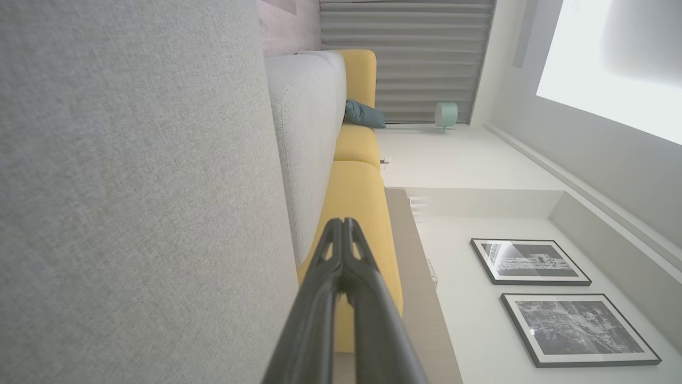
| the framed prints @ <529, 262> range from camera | 171.3 cm. |
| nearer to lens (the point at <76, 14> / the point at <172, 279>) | The point at <76, 14>. |
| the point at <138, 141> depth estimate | 14.7 cm. |
